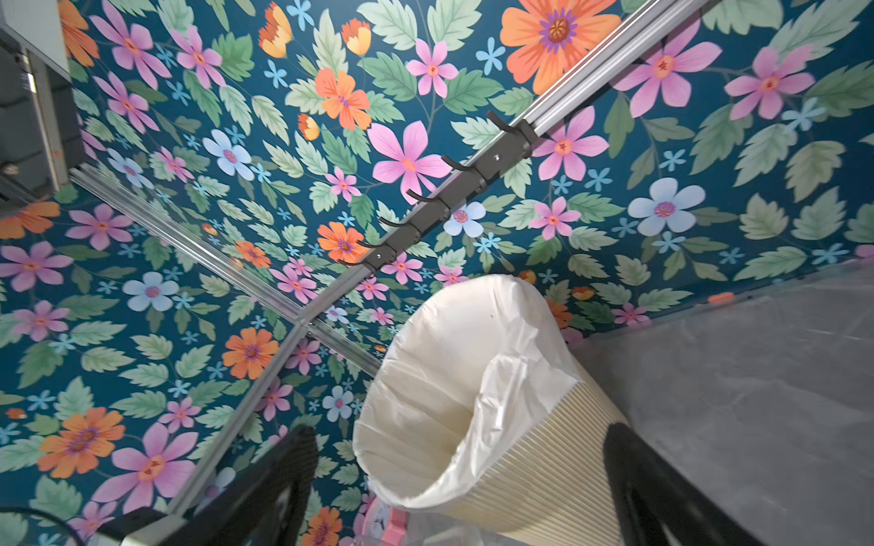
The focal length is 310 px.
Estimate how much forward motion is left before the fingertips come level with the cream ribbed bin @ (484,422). ~11.4 centimeters
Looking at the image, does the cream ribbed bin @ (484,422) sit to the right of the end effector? Yes
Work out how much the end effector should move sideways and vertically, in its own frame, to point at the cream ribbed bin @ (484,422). 2.6 centimeters to the right; 13.7 centimeters down
